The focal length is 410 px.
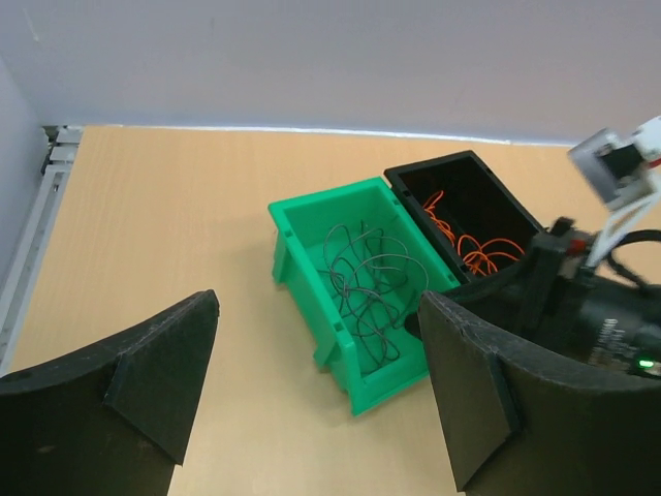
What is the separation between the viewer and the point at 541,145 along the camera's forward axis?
592 mm

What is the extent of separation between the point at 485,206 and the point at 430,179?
6.5 cm

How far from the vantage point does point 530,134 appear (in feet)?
1.925

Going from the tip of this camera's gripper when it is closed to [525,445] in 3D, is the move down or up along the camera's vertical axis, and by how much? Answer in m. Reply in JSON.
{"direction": "down", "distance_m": 0.018}

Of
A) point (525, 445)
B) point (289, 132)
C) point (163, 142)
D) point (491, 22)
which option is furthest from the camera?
point (289, 132)

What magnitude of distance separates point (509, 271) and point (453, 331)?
0.472 feet

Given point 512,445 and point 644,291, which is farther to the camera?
point 644,291

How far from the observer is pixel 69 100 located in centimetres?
45.1

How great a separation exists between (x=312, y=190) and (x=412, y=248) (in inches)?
6.35

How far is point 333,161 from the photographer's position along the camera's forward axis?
0.504 metres

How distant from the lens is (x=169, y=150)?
473 millimetres

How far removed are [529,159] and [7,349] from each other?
0.632m

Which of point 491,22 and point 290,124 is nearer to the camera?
point 491,22

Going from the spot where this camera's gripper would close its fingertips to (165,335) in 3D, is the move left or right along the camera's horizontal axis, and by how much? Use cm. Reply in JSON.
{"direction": "left", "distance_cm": 3.9}

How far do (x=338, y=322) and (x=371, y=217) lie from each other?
137 mm

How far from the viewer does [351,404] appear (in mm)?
310

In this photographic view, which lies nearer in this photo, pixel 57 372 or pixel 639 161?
pixel 57 372

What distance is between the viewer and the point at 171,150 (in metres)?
0.473

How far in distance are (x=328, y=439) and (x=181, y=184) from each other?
1.005 feet

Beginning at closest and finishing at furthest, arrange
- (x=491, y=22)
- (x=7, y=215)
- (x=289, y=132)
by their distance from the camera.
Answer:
1. (x=7, y=215)
2. (x=491, y=22)
3. (x=289, y=132)

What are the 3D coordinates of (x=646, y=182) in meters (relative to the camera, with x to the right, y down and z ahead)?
(0.157, -0.036, 0.201)

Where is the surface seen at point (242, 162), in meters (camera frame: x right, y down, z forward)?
(-0.108, -0.108, 0.479)

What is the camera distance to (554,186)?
54.5 cm

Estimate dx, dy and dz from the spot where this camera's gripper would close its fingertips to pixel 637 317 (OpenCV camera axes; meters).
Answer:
(0.166, 0.017, 0.061)

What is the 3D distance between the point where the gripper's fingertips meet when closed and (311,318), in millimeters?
216

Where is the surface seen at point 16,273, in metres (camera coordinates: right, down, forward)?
(-0.296, 0.018, 0.373)

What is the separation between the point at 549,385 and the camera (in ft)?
0.208
